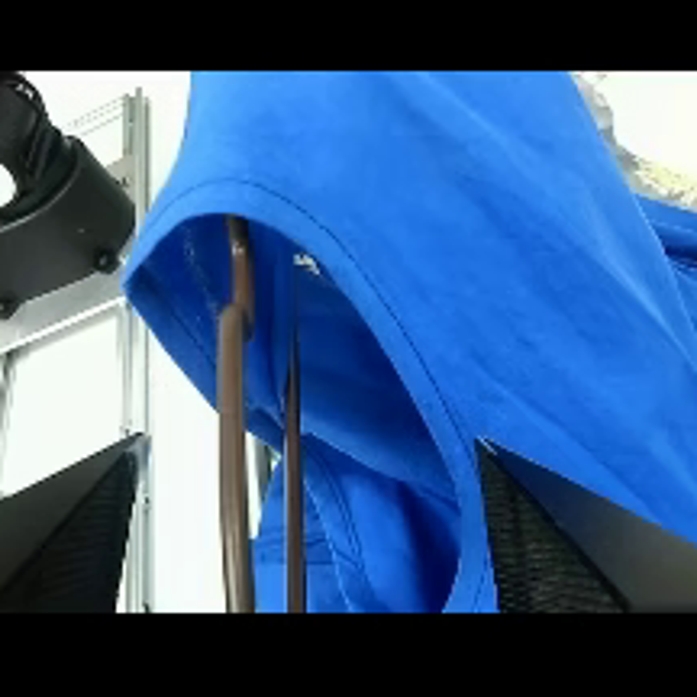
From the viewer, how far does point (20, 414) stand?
22.27 inches

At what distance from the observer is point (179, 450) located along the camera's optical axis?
481 mm

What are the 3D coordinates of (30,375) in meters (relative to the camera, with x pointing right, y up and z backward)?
(-0.259, -0.022, -0.589)

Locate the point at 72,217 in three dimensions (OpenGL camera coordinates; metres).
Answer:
(-0.205, 0.097, -0.544)

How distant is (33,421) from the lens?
1.820ft

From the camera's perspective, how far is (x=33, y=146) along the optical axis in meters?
0.503

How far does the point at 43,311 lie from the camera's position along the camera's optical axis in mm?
599

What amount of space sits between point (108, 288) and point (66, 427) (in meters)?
0.116

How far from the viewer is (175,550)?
1.434 feet

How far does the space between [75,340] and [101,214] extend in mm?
105

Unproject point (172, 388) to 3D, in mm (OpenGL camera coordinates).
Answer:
(-124, -28, -516)

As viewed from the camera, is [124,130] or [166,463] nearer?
[166,463]

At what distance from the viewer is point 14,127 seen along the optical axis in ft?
1.597

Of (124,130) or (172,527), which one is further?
(124,130)

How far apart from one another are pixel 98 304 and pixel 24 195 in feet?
0.321

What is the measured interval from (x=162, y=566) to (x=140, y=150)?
40.6 centimetres

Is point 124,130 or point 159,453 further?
point 124,130

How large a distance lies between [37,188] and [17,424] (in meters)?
0.181

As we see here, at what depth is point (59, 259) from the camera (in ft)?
1.873

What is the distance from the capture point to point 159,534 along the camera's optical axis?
17.65 inches

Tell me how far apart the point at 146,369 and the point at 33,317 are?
0.136 m
